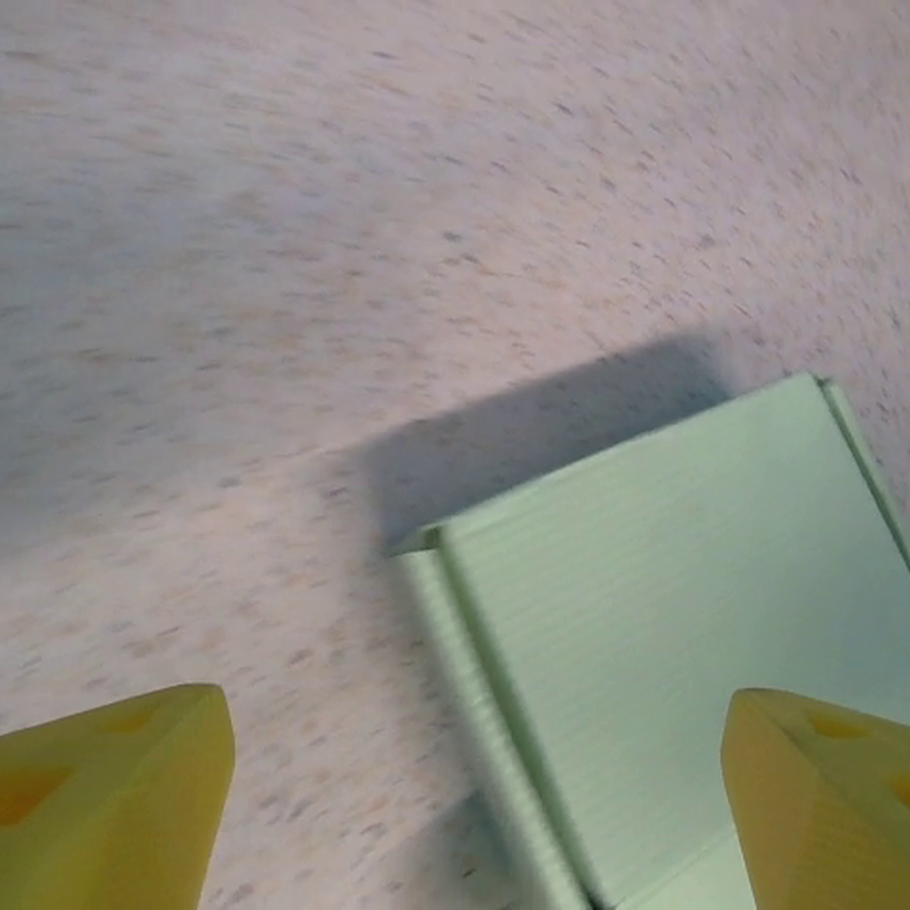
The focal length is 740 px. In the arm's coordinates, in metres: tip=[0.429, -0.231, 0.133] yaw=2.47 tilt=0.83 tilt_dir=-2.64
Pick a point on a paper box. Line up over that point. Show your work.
Paper box: at (694, 626)
Going straight down, the gripper lands at: (307, 690)
Offset right in the image ≈ 0.096 m
Offset up in the image ≈ 0.018 m
Image right, in the arm's axes = (cos(yaw), sin(yaw)) = (cos(2.47), sin(2.47)) = (-0.783, 0.622)
Image up, in the arm's axes = (-sin(yaw), cos(yaw)) = (-0.622, -0.783)
Move = offset right × image right + offset up × image up = 0.096 × (-0.783, 0.622) + 0.018 × (-0.622, -0.783) = (-0.086, 0.046) m
Target = tip + move = (0.429, -0.231) + (-0.086, 0.046) = (0.343, -0.185) m
Length of the move = √((-0.086)² + 0.046²) = 0.098 m
Lined up before the move (within 0.02 m)? 0.098 ≥ 0.02, so no
